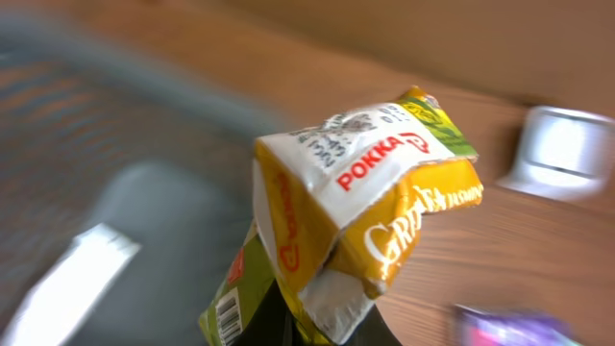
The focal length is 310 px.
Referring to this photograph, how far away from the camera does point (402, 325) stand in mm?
453

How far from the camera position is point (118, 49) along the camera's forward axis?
1.713ft

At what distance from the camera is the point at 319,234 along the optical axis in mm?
62

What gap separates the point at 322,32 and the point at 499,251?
469mm

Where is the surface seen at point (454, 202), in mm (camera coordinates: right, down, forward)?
(33, 6, 72)

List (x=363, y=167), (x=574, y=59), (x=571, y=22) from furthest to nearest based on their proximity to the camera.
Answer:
(x=574, y=59) → (x=571, y=22) → (x=363, y=167)

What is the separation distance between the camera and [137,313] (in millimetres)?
411

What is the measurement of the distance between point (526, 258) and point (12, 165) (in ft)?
2.59

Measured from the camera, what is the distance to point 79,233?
0.42m

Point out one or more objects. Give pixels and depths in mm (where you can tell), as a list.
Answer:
- scanner [561, 152]: 458 mm
- yellow-green Pokka tea pack [366, 201]: 62 mm
- barcode [228, 316]

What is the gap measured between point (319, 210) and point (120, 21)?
2.083 feet

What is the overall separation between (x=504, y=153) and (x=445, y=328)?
30.6 cm

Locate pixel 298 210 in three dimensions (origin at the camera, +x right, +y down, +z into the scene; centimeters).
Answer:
(-0.2, 0.8, 6.7)

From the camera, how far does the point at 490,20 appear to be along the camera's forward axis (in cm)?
42.9

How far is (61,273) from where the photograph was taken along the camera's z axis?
371 millimetres

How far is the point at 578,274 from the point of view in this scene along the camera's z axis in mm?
492

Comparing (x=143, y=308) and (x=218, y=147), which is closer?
(x=143, y=308)

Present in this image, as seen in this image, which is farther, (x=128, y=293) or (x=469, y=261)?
(x=469, y=261)
